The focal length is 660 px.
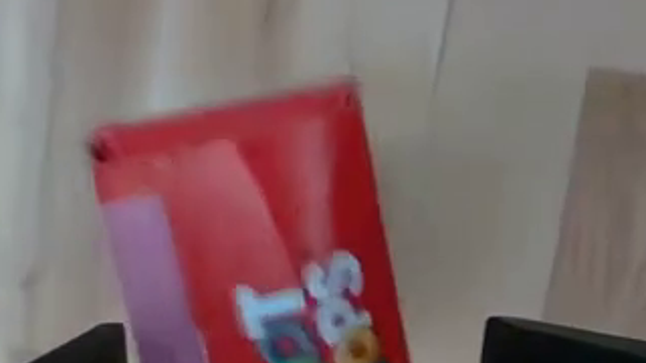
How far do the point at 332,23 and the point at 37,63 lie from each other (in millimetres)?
108

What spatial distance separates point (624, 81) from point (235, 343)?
0.593 feet

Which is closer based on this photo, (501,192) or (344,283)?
(344,283)

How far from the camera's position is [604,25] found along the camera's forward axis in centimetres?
23.3

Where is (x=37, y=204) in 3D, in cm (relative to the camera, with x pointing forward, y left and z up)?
(23.2, 10.6, -0.8)

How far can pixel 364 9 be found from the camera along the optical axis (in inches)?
9.19

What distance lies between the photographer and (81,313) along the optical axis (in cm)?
23.0

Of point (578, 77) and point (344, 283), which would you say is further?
point (578, 77)

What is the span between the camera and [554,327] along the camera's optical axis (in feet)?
0.328

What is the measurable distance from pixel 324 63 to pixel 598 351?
6.40 inches

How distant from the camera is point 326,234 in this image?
104mm

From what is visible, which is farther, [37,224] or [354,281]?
[37,224]

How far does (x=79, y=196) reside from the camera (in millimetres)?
232

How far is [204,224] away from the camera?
10.4 centimetres

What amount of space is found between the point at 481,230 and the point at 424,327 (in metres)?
0.039

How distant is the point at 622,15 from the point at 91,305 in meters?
0.208

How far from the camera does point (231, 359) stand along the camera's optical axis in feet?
0.341

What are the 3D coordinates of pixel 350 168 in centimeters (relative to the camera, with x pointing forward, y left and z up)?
(10.6, -0.4, 0.2)

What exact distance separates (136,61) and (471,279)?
14.1cm

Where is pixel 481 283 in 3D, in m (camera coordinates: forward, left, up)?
(0.231, -0.053, -0.035)

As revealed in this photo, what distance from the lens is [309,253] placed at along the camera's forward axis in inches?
4.07
